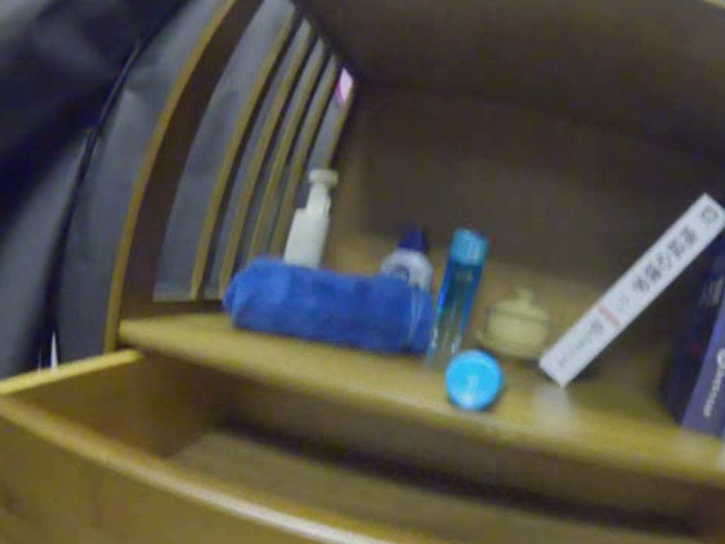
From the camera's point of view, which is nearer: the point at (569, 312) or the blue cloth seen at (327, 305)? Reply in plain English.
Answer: The blue cloth seen at (327, 305) is closer to the camera.
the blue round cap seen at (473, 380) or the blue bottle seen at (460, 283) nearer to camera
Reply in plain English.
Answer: The blue round cap is nearer the lens.
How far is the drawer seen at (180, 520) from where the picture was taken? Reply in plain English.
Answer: The drawer seen at (180, 520) sits about 14.2 centimeters away.
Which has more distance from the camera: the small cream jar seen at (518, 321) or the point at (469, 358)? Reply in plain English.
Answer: It would be the small cream jar seen at (518, 321).
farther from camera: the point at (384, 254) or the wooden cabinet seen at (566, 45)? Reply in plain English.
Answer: The point at (384, 254) is more distant.
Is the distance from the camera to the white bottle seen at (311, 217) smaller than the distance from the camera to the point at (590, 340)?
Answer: no
